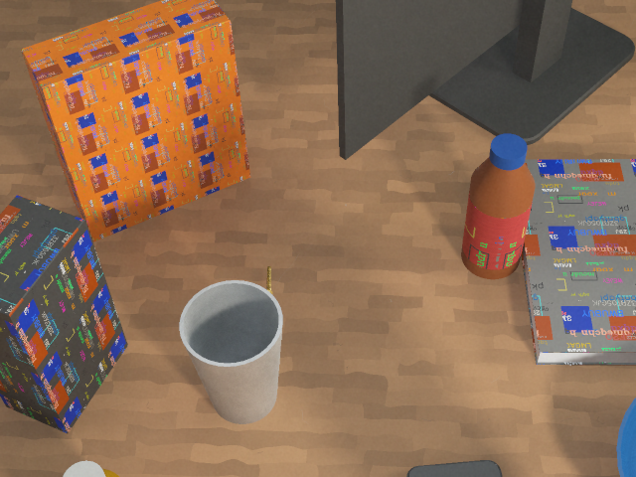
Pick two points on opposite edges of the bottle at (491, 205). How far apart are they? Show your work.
Actual span ≈ 5.3 cm
Edge pixels: (468, 202), (529, 210)
Apparent span = √((529 − 468)² + (210 − 202)²) = 62 px
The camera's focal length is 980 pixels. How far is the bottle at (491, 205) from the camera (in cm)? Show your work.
Depth = focal length × actual span / apparent span = 980 × 5.3 / 62 = 83.8 cm
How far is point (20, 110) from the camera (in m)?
1.08
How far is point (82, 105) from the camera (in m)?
0.83
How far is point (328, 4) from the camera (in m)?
1.17
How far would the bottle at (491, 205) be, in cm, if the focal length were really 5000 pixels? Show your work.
Depth = focal length × actual span / apparent span = 5000 × 5.3 / 62 = 427.4 cm
